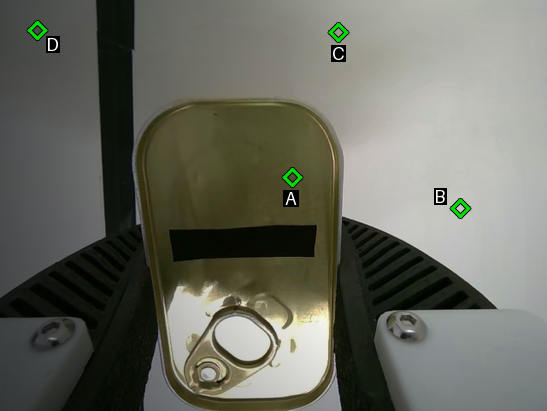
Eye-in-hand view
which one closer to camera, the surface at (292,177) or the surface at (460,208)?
surface at (292,177)
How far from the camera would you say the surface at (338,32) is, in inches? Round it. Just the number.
7
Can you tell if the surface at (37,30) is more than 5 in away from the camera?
yes
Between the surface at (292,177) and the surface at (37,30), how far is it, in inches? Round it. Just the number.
7
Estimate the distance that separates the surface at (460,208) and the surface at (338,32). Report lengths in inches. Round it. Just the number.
5
